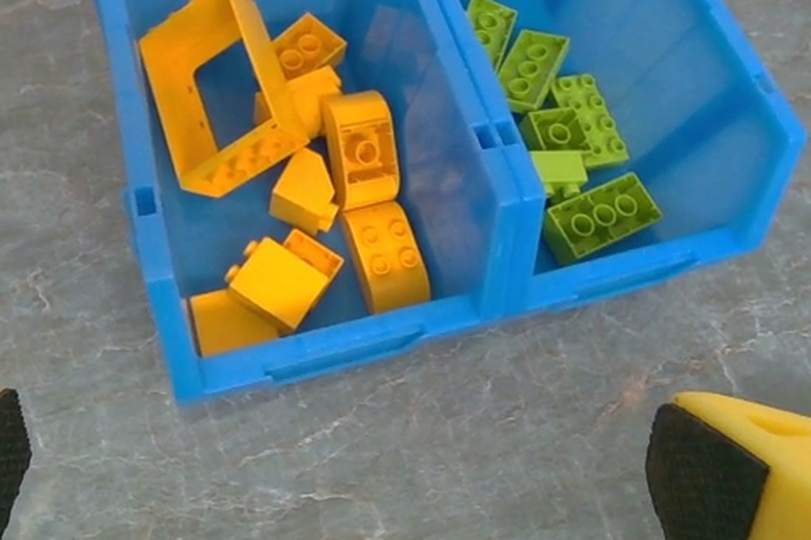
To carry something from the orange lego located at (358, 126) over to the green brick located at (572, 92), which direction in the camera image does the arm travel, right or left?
Right
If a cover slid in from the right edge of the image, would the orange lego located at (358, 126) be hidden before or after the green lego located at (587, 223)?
After
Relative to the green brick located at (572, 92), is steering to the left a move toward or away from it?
Away from
